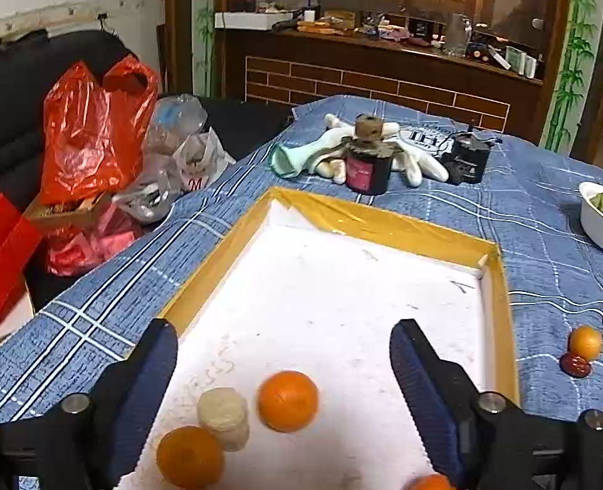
> Tell me the distance from the camera to the surface at (447,90). [millimeters] Format: JSON
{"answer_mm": 1141}
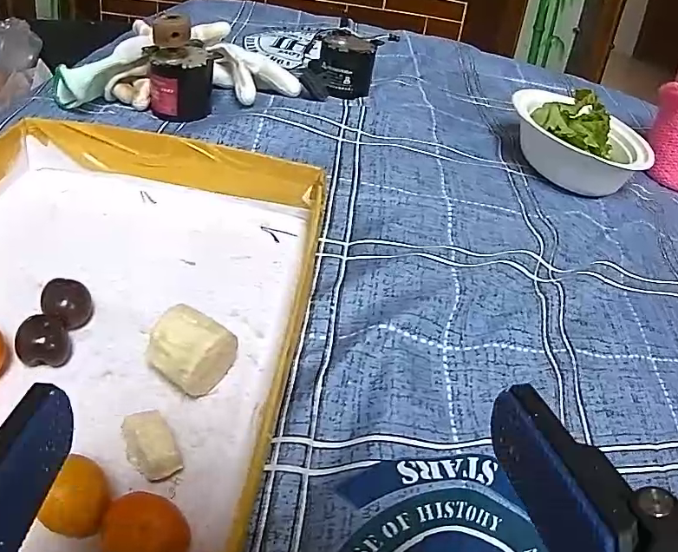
> Tell me the distance from the camera to the blue plaid tablecloth @ (589,312). [millimeters] Format: JSON
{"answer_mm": 338}
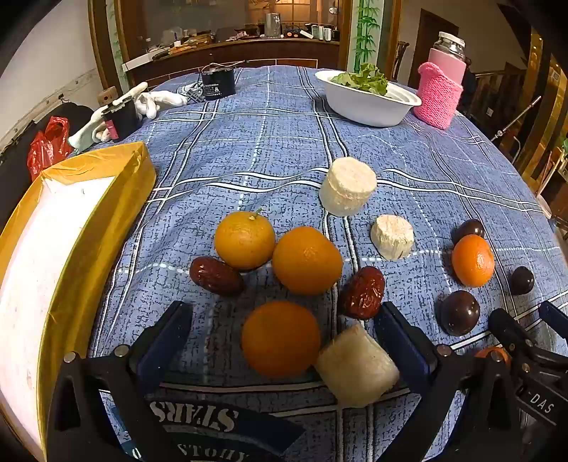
> Tell me the distance from the camera to the pale peeled cane chunk @ (357,366). [millimeters] Format: JSON
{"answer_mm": 73}
